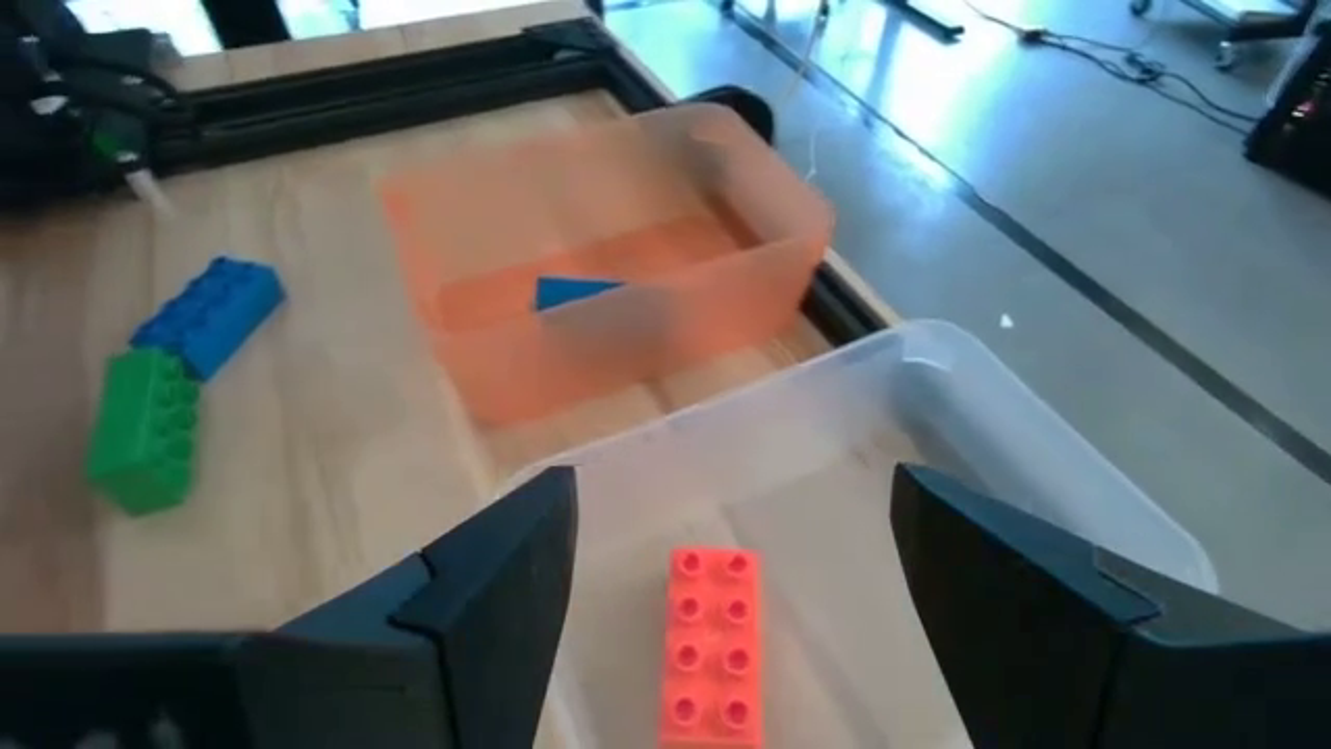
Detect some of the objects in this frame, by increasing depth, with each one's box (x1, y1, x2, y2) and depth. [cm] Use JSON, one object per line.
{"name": "red toy brick", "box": [659, 547, 763, 749], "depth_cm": 21.6}
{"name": "green toy brick", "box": [85, 347, 200, 516], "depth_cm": 25.4}
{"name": "clear plastic bin", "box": [514, 322, 1217, 749], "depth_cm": 28.6}
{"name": "blue toy brick", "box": [534, 277, 622, 310], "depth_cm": 31.1}
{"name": "blue toy brick", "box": [131, 256, 285, 381], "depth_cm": 32.3}
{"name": "orange plastic bin", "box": [381, 104, 832, 424], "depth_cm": 38.2}

